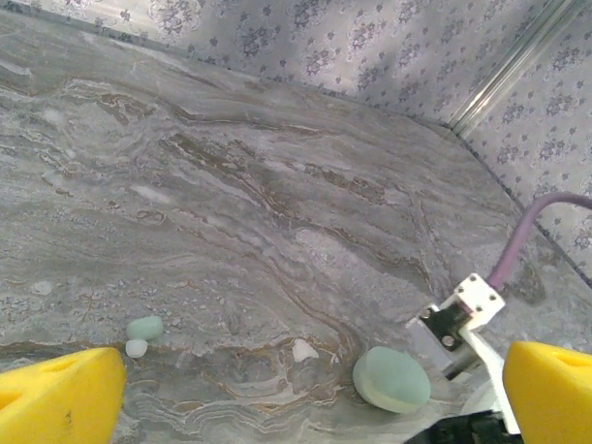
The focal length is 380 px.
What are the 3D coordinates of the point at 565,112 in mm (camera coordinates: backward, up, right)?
(-716, 211, 522)

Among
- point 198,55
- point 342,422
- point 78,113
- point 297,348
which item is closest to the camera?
point 342,422

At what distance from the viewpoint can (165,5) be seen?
19.04 inches

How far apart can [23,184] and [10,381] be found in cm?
25.3

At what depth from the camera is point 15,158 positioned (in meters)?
0.29

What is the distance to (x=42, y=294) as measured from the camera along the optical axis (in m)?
0.23

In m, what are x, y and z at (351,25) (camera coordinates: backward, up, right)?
(-0.600, 0.312, 0.088)

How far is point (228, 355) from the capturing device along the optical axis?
26.0 cm

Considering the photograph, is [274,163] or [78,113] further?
[274,163]

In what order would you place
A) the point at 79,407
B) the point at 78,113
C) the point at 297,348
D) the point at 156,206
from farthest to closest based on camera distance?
the point at 78,113 > the point at 156,206 > the point at 297,348 > the point at 79,407

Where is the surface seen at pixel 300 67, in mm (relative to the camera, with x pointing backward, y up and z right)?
(-626, 255, 8)

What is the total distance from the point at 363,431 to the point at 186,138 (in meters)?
0.31

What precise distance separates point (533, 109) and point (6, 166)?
0.87 m

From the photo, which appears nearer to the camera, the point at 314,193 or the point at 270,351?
the point at 270,351

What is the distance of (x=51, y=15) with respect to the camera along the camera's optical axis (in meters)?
0.44

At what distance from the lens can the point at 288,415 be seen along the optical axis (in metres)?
0.25

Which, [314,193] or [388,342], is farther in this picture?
[314,193]

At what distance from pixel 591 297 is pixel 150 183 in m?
0.67

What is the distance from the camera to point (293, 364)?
0.28 m

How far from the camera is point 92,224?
280 millimetres

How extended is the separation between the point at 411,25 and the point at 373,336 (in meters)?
0.55

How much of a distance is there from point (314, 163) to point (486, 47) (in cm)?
52.8

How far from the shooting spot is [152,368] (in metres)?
0.23
